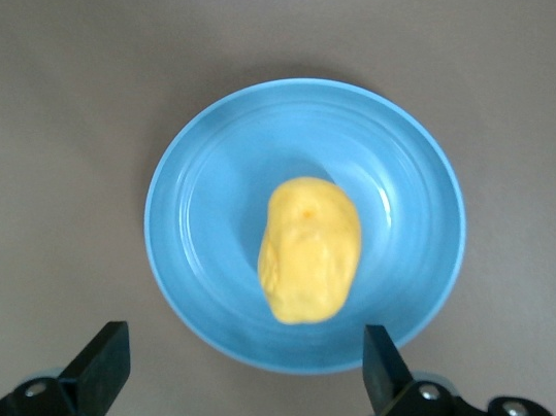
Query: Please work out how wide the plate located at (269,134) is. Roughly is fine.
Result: 20 cm
